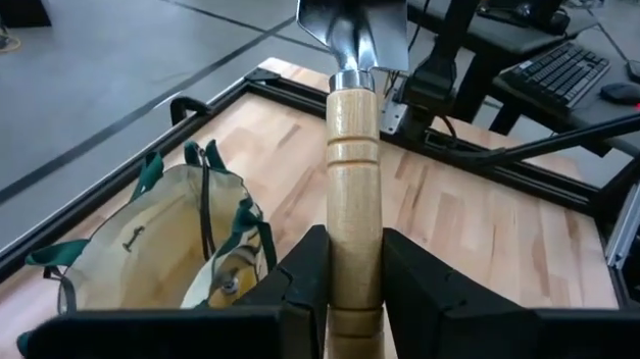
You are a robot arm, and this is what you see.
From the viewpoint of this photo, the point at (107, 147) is 69.9 inches away.
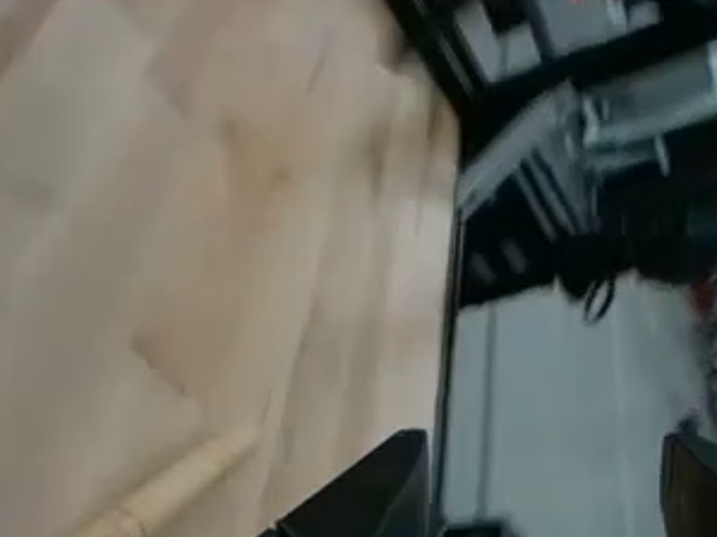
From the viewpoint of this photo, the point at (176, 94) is 16.1 inches away.
